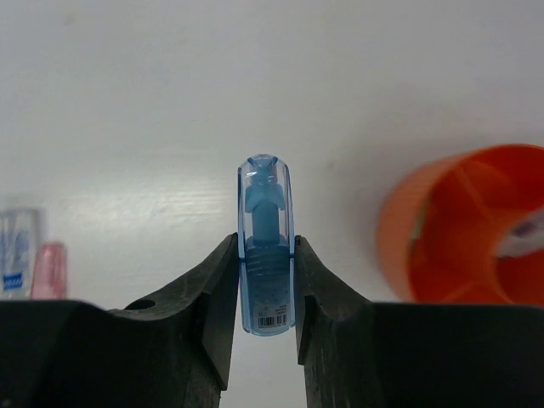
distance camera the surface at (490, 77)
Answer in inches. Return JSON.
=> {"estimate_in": 12.3}
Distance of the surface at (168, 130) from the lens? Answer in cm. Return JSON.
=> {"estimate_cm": 30.9}
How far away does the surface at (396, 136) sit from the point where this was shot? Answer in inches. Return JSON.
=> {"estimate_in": 12.3}
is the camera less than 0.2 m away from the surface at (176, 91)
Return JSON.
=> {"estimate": false}
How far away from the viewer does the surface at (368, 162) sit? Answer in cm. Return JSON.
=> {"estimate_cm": 31.3}
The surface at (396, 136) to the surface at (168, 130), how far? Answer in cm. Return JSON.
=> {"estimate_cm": 21.3}
